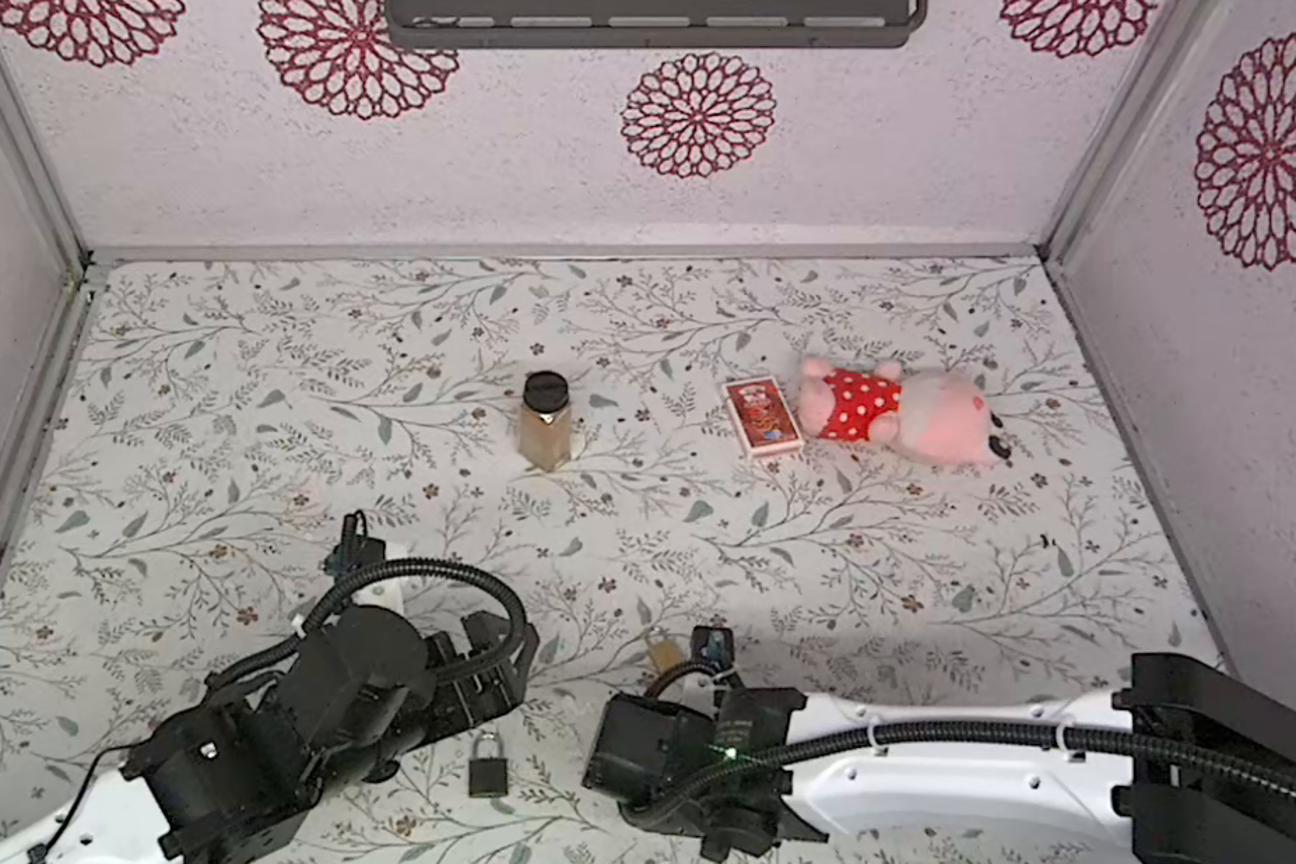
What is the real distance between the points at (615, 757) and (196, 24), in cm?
80.7
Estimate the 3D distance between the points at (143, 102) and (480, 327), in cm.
43.5
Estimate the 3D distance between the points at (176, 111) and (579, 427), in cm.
55.2
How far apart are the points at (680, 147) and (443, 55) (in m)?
0.290
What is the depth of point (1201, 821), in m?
0.425
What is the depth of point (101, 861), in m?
0.509
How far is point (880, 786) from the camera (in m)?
0.531
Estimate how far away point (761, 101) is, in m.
1.131
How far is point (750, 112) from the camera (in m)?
1.149
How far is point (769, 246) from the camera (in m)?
1.275
